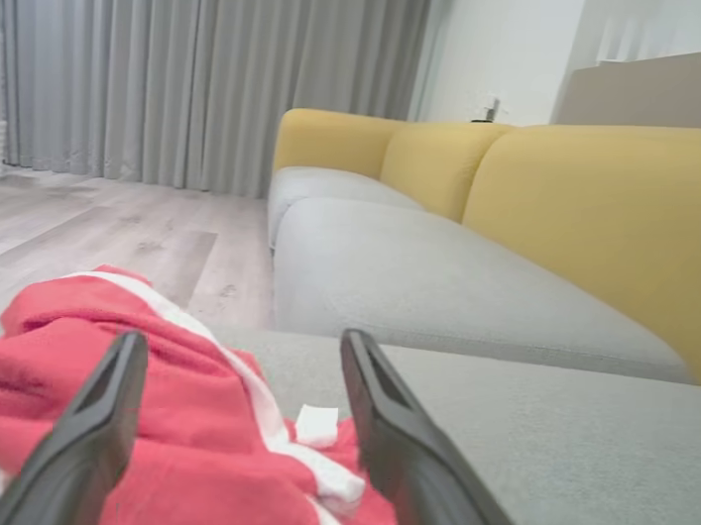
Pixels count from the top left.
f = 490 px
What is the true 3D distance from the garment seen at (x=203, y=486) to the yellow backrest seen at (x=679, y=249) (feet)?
3.2
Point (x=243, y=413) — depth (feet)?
0.8
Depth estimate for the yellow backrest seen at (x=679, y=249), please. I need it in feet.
3.0
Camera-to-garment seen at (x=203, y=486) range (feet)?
0.5
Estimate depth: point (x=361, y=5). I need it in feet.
11.6
